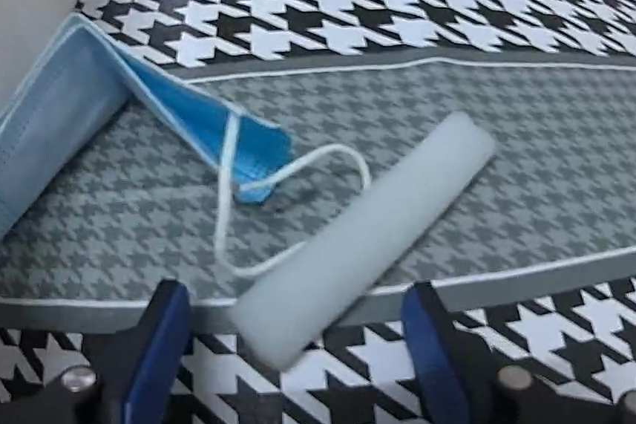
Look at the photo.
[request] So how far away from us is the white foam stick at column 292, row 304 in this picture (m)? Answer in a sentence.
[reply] It's 0.120 meters away.
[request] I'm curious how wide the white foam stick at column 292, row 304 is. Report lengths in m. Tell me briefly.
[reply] Somewhere near 0.022 meters.
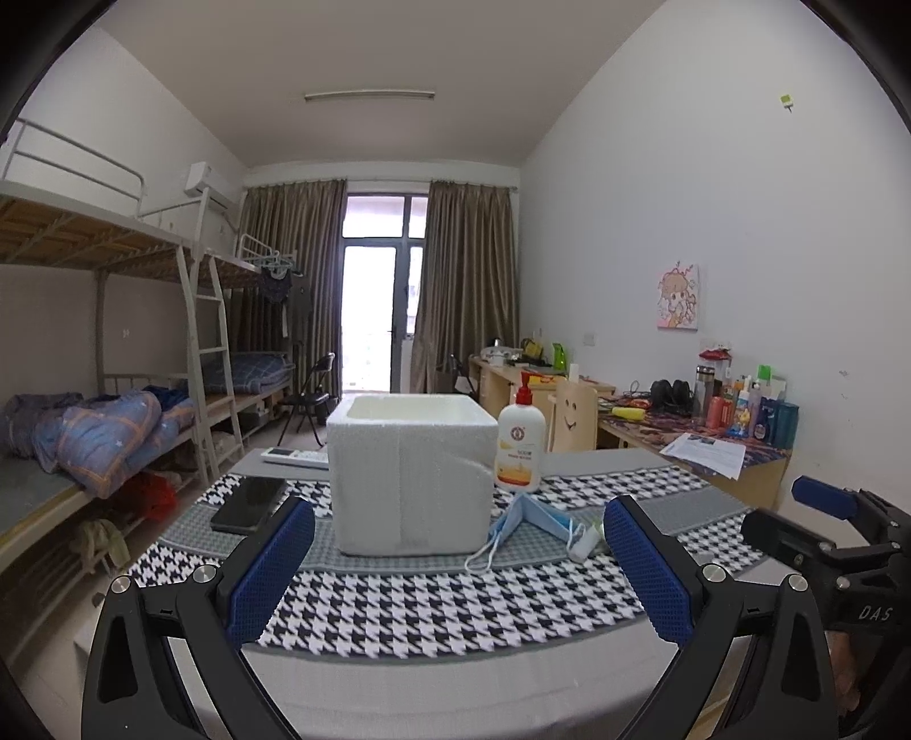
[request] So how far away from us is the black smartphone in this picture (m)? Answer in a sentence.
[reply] It's 0.422 meters away.
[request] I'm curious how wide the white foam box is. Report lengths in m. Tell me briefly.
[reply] Somewhere near 0.171 meters.
